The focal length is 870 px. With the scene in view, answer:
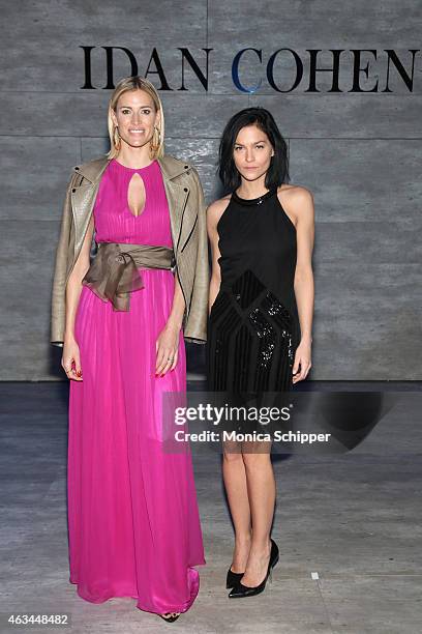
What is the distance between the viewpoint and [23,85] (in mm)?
7473

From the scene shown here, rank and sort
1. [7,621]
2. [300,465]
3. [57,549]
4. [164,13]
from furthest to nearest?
[164,13] → [300,465] → [57,549] → [7,621]

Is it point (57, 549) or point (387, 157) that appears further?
point (387, 157)

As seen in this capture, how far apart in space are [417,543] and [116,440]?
1.63m

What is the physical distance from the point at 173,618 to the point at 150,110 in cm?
186

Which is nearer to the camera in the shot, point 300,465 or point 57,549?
point 57,549

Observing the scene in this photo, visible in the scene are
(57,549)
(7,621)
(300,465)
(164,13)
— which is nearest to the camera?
(7,621)

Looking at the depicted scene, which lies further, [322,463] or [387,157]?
[387,157]

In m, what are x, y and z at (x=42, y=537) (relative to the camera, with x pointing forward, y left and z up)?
(4.13, 0.79, -1.04)

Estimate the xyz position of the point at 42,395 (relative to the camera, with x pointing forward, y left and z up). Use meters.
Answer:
(7.28, 1.40, -0.65)

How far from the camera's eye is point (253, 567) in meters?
3.47

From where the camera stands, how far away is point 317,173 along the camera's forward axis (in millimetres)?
7602

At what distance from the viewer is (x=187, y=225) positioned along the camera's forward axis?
3.21 m

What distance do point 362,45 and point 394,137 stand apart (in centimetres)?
83

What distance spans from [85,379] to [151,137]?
0.93 m

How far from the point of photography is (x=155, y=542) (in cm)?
322

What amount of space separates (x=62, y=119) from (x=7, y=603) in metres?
4.99

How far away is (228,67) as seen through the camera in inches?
295

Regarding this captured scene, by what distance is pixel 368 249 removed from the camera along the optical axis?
7.72m

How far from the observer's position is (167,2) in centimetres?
741

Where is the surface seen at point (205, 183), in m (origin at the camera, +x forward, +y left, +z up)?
(7.57, 0.05, 1.15)

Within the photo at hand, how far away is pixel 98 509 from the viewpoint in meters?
3.35

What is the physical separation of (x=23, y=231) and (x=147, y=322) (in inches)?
184
